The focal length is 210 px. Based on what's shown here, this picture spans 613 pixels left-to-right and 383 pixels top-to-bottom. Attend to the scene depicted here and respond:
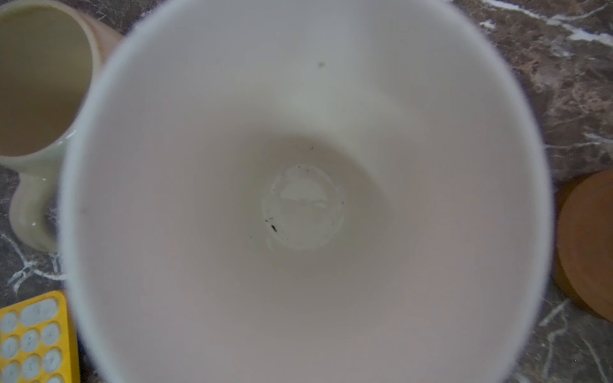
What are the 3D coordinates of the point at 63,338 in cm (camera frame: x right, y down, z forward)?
(-20.5, 11.7, 18.2)

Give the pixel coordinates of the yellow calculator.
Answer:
(33, 338)

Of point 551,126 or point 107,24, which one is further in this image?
point 107,24

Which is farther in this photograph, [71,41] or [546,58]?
[546,58]

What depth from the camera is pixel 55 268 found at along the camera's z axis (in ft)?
0.660

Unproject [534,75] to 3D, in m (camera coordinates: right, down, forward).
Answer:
(0.198, -0.093, 0.185)

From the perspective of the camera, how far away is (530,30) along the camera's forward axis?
0.621 feet

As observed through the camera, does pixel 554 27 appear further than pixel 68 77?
Yes

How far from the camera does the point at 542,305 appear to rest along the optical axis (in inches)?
6.55

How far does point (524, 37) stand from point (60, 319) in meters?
0.465

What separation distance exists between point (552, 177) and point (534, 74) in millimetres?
85

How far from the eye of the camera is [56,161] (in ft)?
0.364

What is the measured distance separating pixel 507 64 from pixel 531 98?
33mm

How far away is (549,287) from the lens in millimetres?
167

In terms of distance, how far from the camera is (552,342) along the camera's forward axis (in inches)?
6.44

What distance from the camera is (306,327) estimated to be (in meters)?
0.065

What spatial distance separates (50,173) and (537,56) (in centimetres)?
36.0

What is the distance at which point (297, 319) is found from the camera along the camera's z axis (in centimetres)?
6.8
